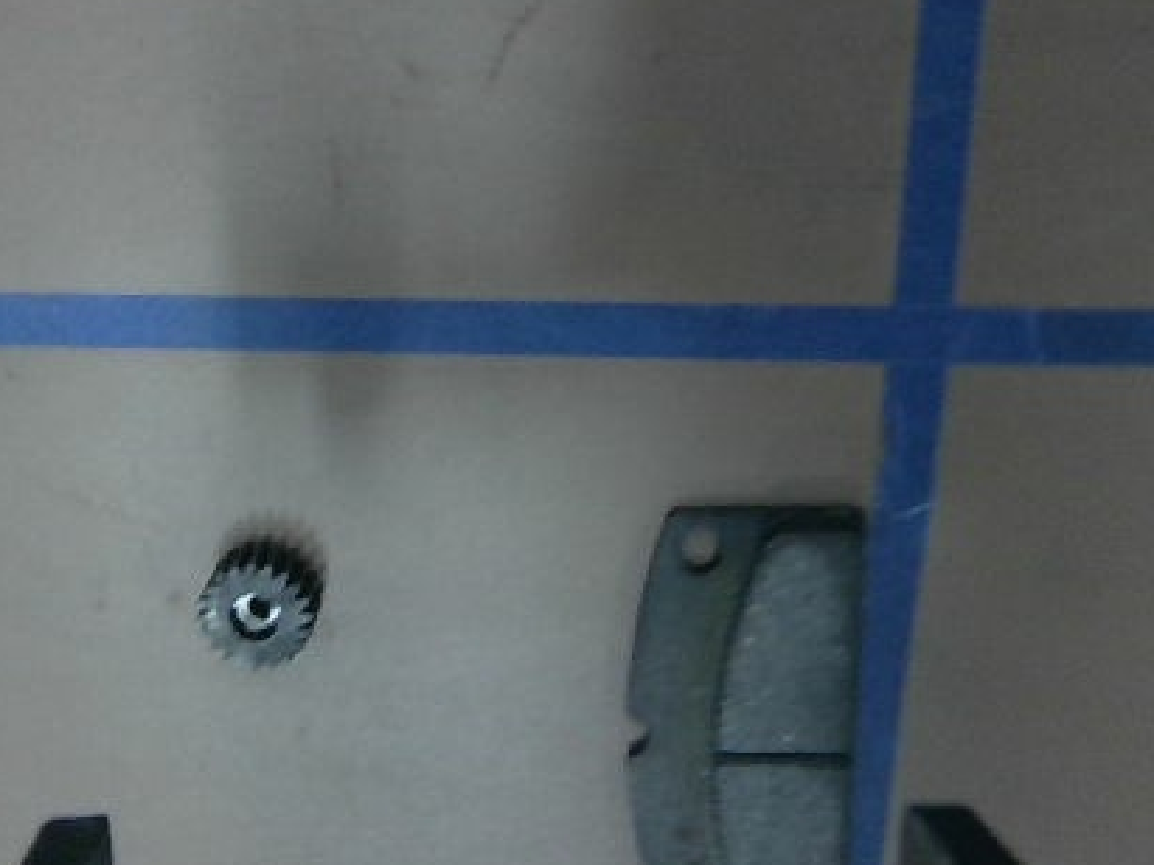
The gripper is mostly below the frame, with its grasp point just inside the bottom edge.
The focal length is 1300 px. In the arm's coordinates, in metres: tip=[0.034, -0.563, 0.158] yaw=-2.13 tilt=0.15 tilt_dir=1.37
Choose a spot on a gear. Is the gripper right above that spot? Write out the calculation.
Gear: at (262, 593)
Going straight down, the gripper lands at: (531, 587)
Offset right in the image: about -0.053 m
Offset up in the image: about -0.002 m
Image right, in the arm's axes = (cos(yaw), sin(yaw)) = (cos(-2.13), sin(-2.13)) = (-0.531, -0.848)
Image up, in the arm's axes = (-sin(yaw), cos(yaw)) = (0.848, -0.531)
Move = offset right * image right + offset up * image up = -0.053 * (-0.531, -0.848) + (-0.002) * (0.848, -0.531) = (0.026, 0.046) m
Goal = tip + move = (0.034, -0.563) + (0.026, 0.046) = (0.060, -0.517) m
Distance to move = sqrt(0.026^2 + 0.046^2) = 0.053 m
Lined up (within 0.02 m)? 0.053 >= 0.02, so no
